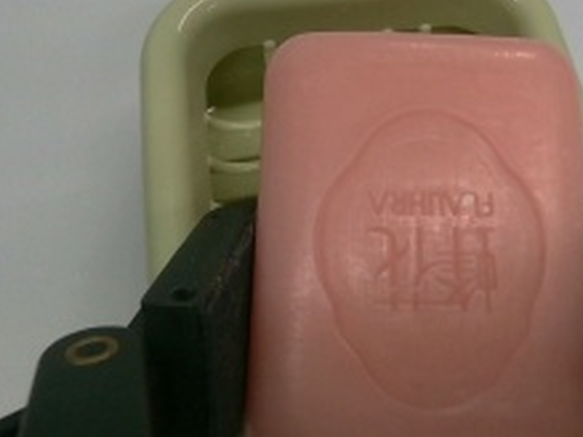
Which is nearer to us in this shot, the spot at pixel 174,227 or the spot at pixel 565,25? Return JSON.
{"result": "spot at pixel 174,227"}
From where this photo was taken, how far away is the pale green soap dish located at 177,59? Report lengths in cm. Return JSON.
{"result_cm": 11.6}
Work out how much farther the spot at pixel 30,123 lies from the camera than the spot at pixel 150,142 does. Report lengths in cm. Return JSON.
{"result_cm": 3.7}
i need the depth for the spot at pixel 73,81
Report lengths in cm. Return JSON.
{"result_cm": 15.1}
